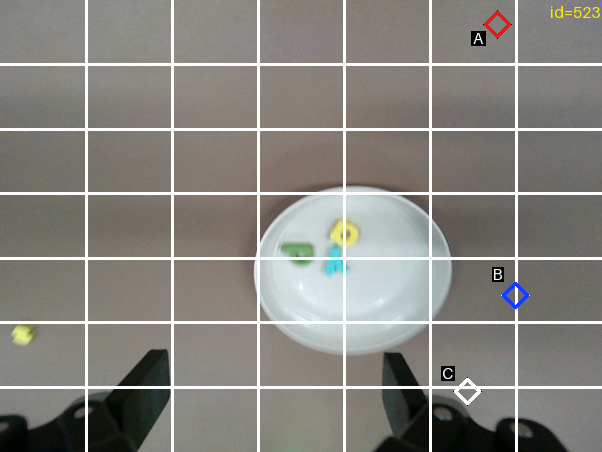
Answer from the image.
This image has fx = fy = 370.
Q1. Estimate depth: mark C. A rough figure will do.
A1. Roughly 461 millimeters

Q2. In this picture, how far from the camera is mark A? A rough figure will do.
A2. Roughly 288 millimeters

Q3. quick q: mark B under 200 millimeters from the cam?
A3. No

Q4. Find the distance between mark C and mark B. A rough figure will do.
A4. Roughly 152 millimeters

